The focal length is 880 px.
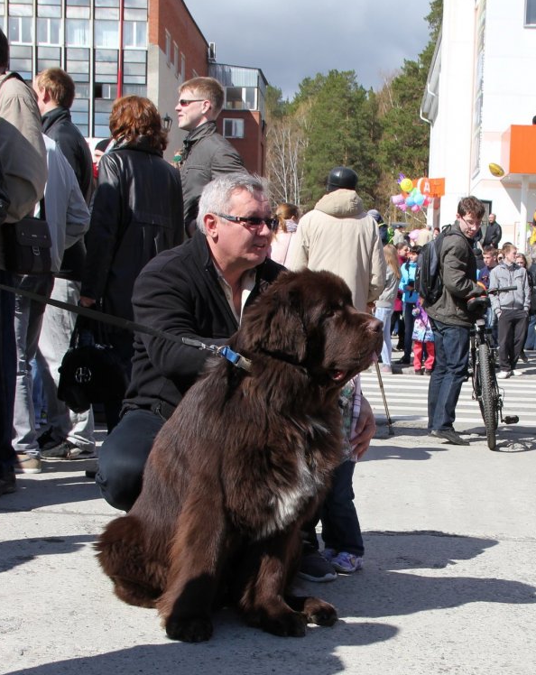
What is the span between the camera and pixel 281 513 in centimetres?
316

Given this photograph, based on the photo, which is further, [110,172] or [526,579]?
[110,172]

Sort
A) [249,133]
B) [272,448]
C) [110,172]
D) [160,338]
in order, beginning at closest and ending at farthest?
[272,448] < [160,338] < [110,172] < [249,133]

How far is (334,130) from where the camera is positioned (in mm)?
78380

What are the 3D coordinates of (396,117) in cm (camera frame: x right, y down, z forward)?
(1044, -1785, 7170)

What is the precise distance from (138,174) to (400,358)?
37.9ft

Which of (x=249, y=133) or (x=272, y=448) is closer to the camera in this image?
(x=272, y=448)

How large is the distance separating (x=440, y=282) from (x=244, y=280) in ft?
15.2

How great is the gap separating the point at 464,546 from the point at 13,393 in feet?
9.14

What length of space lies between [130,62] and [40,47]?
6.13 metres

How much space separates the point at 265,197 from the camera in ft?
13.1

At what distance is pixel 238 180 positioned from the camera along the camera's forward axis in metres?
3.96

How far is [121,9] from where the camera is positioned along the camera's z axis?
52.2m

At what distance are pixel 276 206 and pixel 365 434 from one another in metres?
7.85

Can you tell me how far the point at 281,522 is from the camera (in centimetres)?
318

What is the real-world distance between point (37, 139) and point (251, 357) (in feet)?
9.08

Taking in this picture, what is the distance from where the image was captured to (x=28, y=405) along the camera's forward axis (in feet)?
19.6

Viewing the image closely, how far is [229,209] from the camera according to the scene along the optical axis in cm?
388

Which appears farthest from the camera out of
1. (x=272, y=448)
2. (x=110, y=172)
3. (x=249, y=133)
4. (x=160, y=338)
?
(x=249, y=133)

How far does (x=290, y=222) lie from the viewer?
1099cm

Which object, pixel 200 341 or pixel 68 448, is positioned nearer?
pixel 200 341

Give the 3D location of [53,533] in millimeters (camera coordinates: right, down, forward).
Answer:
(-1126, 1031, 4620)

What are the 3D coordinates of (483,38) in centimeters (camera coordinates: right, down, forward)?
(763, -1060, 3130)
